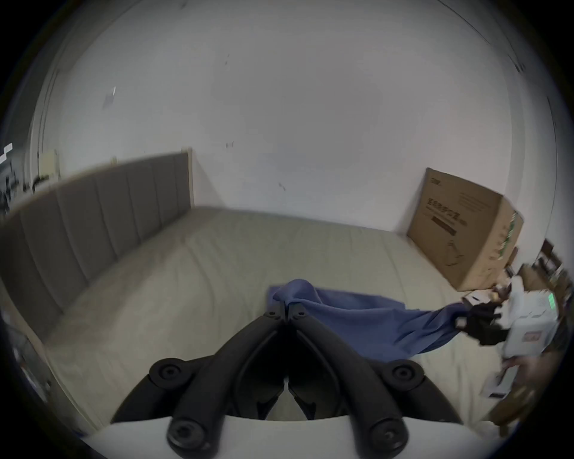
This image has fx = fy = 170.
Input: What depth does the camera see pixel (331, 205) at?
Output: about 39.5 inches
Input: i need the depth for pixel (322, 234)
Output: about 32.4 inches
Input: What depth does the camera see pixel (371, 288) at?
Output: about 19.8 inches
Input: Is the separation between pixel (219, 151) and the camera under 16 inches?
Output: no
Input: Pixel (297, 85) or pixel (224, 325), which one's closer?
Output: pixel (224, 325)
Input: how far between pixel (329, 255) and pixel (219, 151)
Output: about 33.0 inches
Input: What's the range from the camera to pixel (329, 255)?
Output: about 25.8 inches
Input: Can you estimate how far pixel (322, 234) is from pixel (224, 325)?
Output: about 24.3 inches
